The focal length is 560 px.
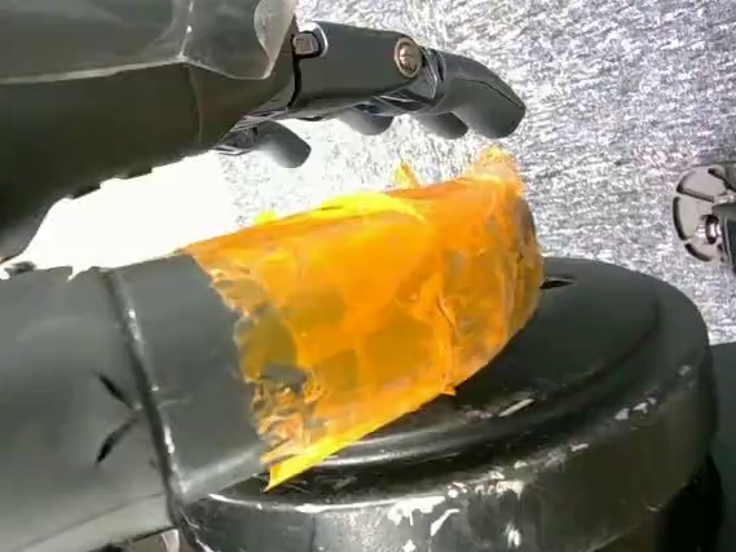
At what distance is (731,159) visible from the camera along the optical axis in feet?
1.655

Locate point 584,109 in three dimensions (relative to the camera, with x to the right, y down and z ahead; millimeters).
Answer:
(236, -182, 607)

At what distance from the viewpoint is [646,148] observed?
565 mm

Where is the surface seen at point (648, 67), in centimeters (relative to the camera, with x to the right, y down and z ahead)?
(27.7, -20.5, 54.5)

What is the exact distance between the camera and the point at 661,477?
0.070m

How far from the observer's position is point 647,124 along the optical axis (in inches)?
21.98

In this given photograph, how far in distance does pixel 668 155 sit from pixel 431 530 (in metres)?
0.584

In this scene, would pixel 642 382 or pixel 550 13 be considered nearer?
pixel 642 382

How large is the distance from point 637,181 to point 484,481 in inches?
23.42

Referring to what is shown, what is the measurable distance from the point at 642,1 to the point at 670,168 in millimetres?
164

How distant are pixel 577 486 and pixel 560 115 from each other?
0.631 meters

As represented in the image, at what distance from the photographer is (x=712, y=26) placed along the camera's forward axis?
0.495 metres

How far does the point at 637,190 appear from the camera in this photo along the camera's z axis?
0.581 metres

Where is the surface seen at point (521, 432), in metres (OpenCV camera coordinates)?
(0.018, 0.018, 0.066)

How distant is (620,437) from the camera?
66 millimetres

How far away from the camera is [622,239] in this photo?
609 mm

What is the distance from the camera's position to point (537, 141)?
2.164ft

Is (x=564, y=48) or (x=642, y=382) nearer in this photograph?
(x=642, y=382)

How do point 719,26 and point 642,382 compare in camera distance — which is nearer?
point 642,382

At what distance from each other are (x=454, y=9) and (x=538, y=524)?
73.6 centimetres

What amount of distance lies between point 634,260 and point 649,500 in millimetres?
595
